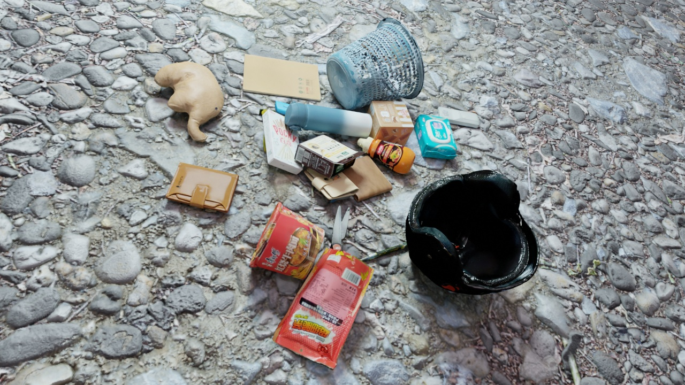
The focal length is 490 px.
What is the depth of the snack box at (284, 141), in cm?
116.5
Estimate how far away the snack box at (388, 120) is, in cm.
128.0
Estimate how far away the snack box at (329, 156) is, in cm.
114.7
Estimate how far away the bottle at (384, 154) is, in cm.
123.1
